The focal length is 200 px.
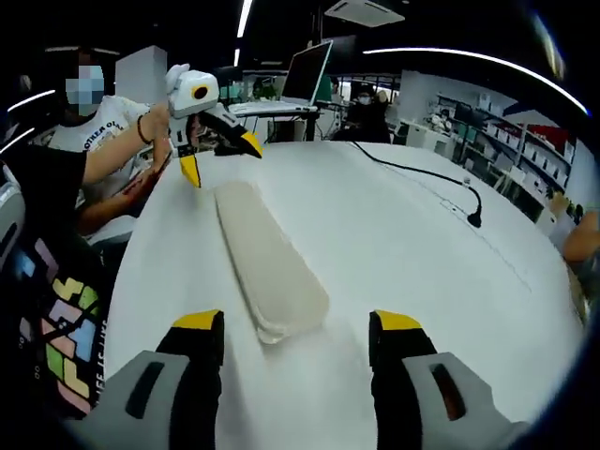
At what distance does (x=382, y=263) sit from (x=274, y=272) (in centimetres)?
12.0

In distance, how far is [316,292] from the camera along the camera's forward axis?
17.3cm

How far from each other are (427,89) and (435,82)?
0.363m

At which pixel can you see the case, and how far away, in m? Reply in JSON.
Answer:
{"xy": [265, 258], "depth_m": 0.204}

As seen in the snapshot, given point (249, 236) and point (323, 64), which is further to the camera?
point (323, 64)

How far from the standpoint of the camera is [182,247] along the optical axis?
8.25 inches

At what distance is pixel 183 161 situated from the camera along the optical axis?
0.224 meters

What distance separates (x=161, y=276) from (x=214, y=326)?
13.5 cm

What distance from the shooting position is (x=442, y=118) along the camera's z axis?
9.511ft

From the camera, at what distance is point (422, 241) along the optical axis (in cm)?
24.0

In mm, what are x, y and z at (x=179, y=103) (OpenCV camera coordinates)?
(-171, -175, 209)

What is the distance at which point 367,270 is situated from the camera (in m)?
0.199

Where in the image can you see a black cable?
(423,172)

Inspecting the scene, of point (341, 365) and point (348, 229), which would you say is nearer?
point (341, 365)

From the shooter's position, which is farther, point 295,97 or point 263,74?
point 263,74

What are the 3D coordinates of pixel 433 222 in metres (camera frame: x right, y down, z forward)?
(0.234, -0.002, 0.282)

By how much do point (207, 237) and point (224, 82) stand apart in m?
3.914

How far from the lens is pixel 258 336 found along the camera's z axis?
0.450ft

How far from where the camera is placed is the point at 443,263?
204 millimetres
